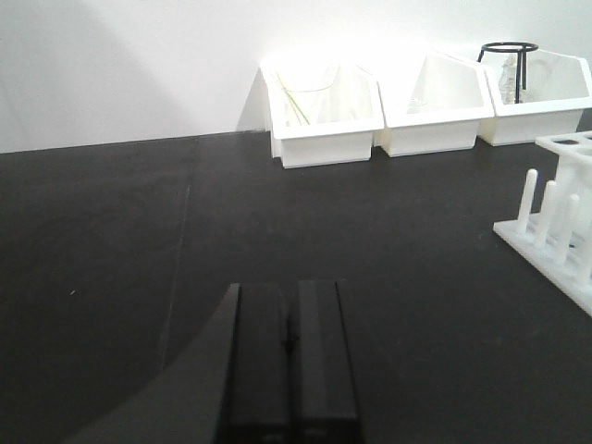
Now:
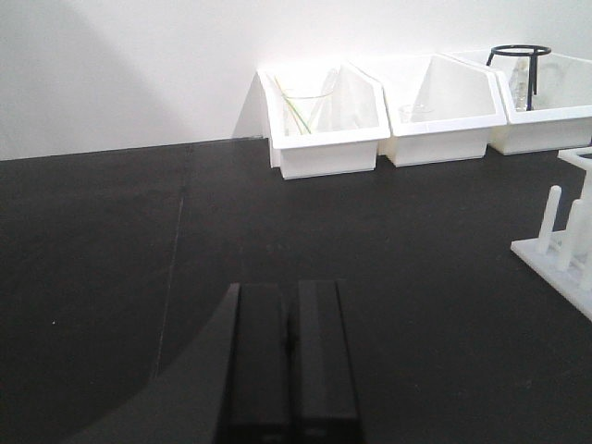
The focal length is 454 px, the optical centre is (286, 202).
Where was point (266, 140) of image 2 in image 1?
[268, 133]
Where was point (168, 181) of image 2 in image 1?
[175, 170]
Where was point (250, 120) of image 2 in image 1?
[253, 114]
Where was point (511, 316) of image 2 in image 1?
[488, 287]
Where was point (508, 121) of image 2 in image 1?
[495, 113]
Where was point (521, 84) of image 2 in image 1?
[510, 79]
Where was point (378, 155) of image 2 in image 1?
[374, 146]
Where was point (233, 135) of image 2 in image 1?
[237, 128]
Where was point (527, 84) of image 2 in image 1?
[515, 79]
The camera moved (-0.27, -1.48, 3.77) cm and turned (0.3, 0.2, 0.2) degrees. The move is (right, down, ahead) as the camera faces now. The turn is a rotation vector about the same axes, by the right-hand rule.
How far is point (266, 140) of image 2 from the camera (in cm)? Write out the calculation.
Match in image 1: (268, 133)
Lens distortion: small
With the camera's turn undone = (268, 133) rotated by (-0.3, -0.2, -0.2) degrees = (266, 135)
Shift in y = 135 - 140 = -5 px, too small to triangulate
Estimated depth ~ 78.3 cm
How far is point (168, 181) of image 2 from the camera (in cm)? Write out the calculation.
Match in image 1: (175, 170)
Lens distortion: small
With the camera's turn undone = (175, 170) rotated by (-0.3, -0.2, -0.2) degrees = (173, 173)
Shift in y = 173 - 181 = -8 px, too small to triangulate
Estimated depth ~ 64.3 cm
